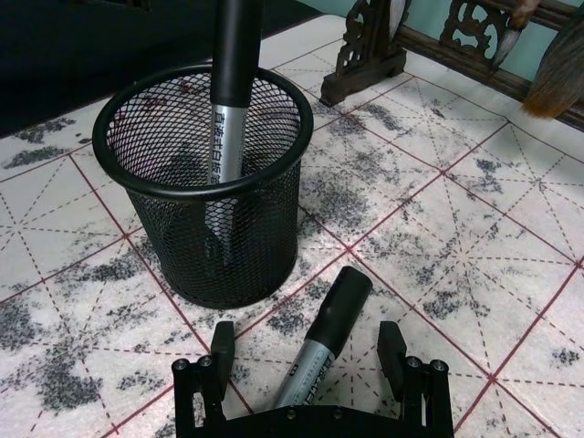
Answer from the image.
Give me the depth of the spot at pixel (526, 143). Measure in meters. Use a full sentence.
Seen from the camera, the spot at pixel (526, 143) lies at a depth of 0.285 m.

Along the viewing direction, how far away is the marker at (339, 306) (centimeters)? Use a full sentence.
The marker at (339, 306) lies at roughly 17.9 cm from the camera.

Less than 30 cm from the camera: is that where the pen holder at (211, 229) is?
yes

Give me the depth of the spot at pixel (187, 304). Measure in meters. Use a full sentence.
The spot at pixel (187, 304) lies at roughly 0.197 m from the camera.

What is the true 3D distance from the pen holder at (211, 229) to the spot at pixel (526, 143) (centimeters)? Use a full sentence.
The Euclidean distance from the pen holder at (211, 229) to the spot at pixel (526, 143) measures 26.9 cm.

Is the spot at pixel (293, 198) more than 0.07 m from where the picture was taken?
yes

